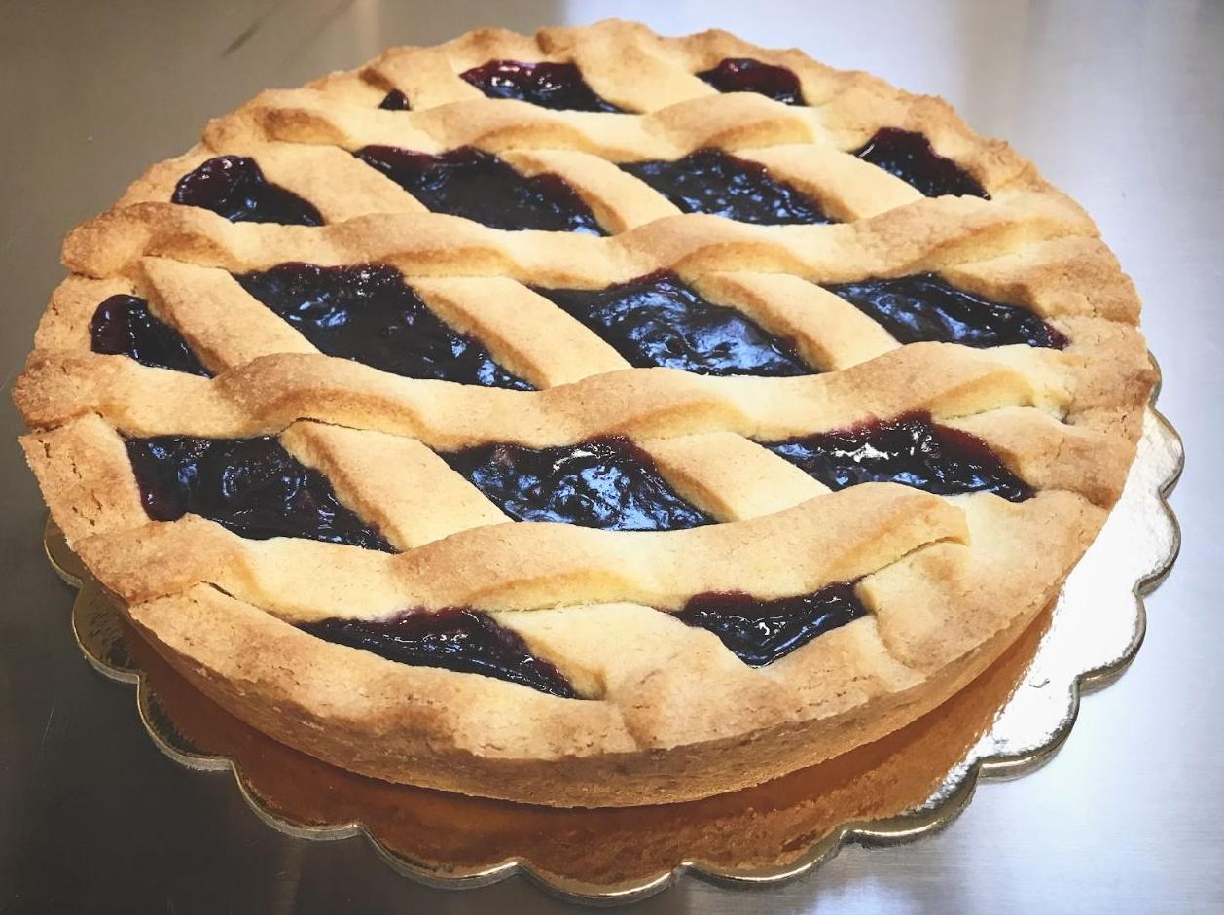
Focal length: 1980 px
Of the gold scalloped cake board and pixel x=684, y=266, the shallower in depth is the gold scalloped cake board.
Taking depth into account, the baked pastry at x=589, y=415 and pixel x=130, y=267 are 0.132 m apart.
Looking at pixel x=130, y=267 and pixel x=920, y=555, the camera sits closer to pixel x=920, y=555.
The camera's distance to the baked pastry comes out to 0.459 m.
